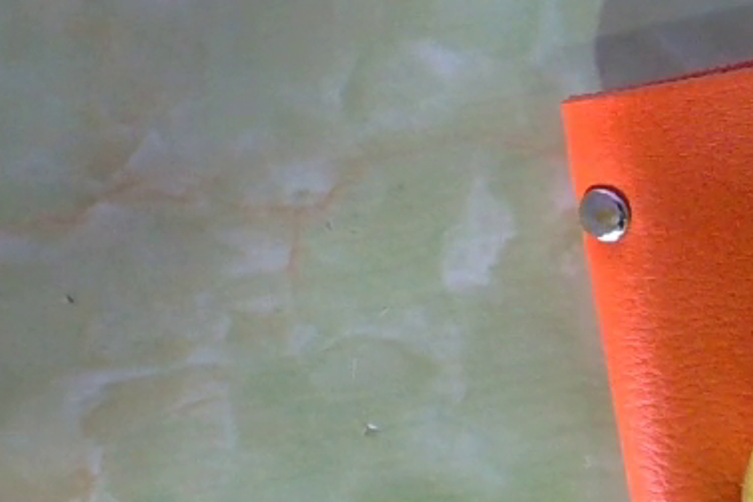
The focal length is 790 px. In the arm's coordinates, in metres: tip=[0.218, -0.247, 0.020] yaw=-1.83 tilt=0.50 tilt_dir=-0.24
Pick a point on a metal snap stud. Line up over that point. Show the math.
Metal snap stud: pixel (602, 208)
Where the gripper would land: (362, 385)
Offset right in the picture: about 0.028 m
Offset up in the picture: about 0.025 m
Picture right, in the arm's axes = (cos(yaw), sin(yaw)) = (cos(-1.83), sin(-1.83)) = (-0.256, -0.967)
Picture up, in the arm's axes = (-sin(yaw), cos(yaw)) = (0.967, -0.256)
Move = offset right * picture right + offset up * picture up = 0.028 * (-0.256, -0.967) + 0.025 * (0.967, -0.256) = (0.017, -0.033) m
Target = tip + move = (0.218, -0.247) + (0.017, -0.033) = (0.235, -0.280) m
Length of the move = sqrt(0.017^2 + (-0.033)^2) = 0.037 m
Lined up already (within 0.02 m)? 0.037 >= 0.02, so no
